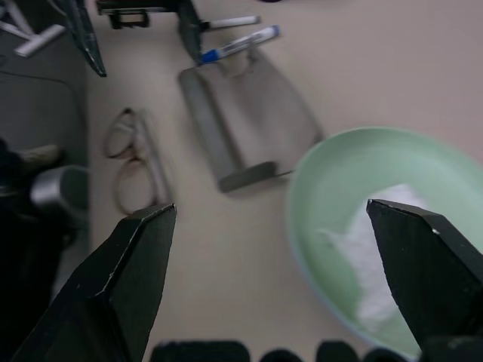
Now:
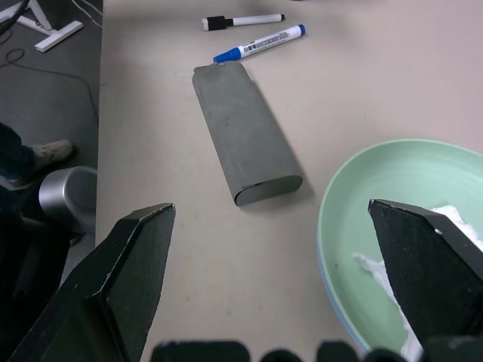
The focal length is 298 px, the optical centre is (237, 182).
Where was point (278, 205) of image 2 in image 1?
[256, 190]
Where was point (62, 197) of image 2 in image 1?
[55, 194]
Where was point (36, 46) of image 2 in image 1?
[17, 51]
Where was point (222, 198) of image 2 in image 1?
[207, 186]
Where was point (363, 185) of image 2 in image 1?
[332, 169]
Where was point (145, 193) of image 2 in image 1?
[135, 185]
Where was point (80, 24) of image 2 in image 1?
[62, 28]
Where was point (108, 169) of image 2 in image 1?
[99, 165]
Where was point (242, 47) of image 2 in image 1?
[220, 48]
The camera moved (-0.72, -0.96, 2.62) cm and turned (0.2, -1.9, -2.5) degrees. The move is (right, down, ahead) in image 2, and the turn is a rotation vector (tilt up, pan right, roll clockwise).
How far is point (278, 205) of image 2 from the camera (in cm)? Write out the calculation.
In image 1: (256, 190)
Lens distortion: small
Corrected for the turn = (256, 190) rotated by (-0.2, 1.9, 2.5) degrees = (266, 192)
Shift in y = 192 − 205 = -13 px
Pixels from centre = 192 − 182 = 10 px
Depth = (focal length × move down − pixels from centre × move ahead) ÷ shift = (298 × (-0.96) − 10 × 2.62) ÷ (-13) = (-286.08 − 26.2) ÷ (-13) = -312.28 ÷ (-13) = 24.0 cm
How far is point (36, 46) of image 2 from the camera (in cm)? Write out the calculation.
In image 1: (17, 51)
Lens distortion: small
Corrected for the turn = (17, 51) rotated by (-0.2, 1.9, 2.5) degrees = (38, 46)
Shift in x = 38 − 36 = 2 px, too small to triangulate
Depth ≈ 131.5 cm
